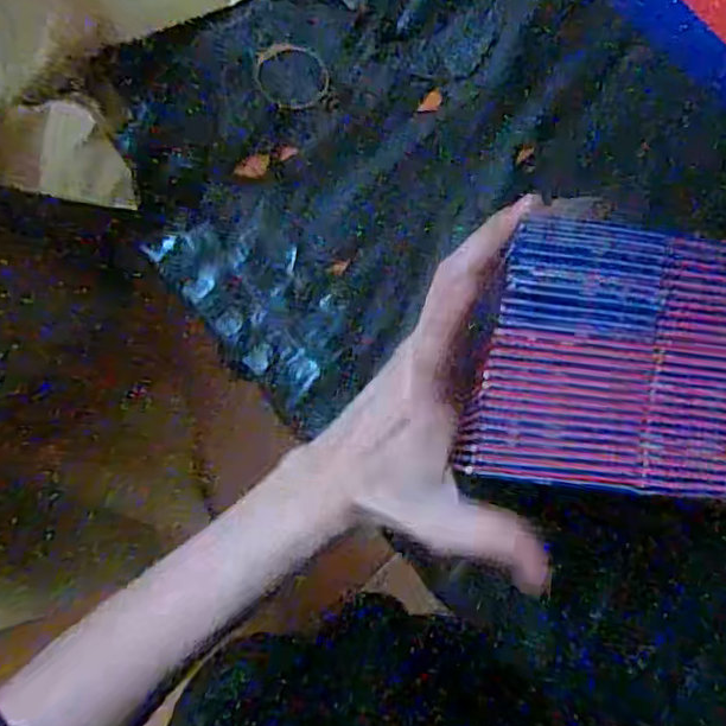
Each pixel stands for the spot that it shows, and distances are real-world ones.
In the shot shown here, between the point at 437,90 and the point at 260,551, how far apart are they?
269 millimetres

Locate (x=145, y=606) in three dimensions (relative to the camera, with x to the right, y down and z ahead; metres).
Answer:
(-0.089, 0.098, 0.339)

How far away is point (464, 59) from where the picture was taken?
0.41 m

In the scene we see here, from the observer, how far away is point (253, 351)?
41.0 centimetres

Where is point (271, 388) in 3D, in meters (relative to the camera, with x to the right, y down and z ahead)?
(-0.047, 0.009, 0.410)

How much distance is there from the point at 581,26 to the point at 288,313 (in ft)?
0.78

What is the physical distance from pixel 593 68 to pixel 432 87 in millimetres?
96

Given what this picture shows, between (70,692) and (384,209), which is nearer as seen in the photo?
(70,692)

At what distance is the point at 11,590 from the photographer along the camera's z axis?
48.9cm

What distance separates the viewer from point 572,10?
39.4 centimetres

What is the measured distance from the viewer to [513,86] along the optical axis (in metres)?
0.40

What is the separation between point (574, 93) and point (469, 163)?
7.4 cm

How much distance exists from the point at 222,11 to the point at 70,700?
0.35 meters

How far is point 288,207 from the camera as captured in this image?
411 millimetres

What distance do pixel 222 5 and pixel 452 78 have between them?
140 millimetres

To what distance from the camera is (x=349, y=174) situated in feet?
1.35

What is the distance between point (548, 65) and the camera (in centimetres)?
39.8

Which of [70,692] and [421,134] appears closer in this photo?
[70,692]

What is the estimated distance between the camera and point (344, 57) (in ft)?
1.37

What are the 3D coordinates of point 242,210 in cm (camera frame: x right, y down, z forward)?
(-6.5, -9.0, 40.9)
